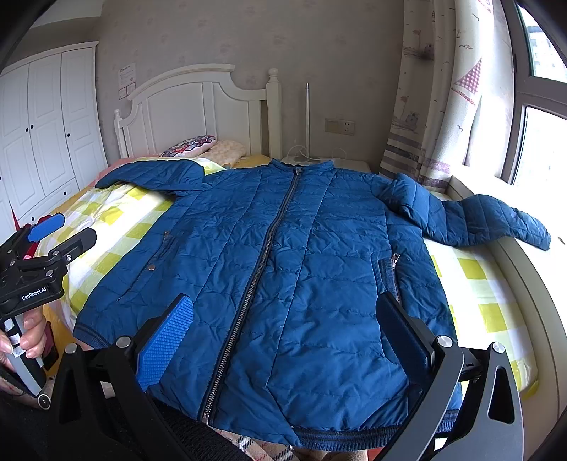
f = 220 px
Prompt: For this photo, is point column 262, row 221 or point column 296, row 104 closer to the camera?
Response: point column 262, row 221

Prompt: For this photo, is point column 338, row 215 or point column 160, row 299 closer to the camera?
Response: point column 160, row 299

Prompt: For this photo, is point column 217, row 97 or point column 371, row 90 closer to the camera?
Response: point column 371, row 90

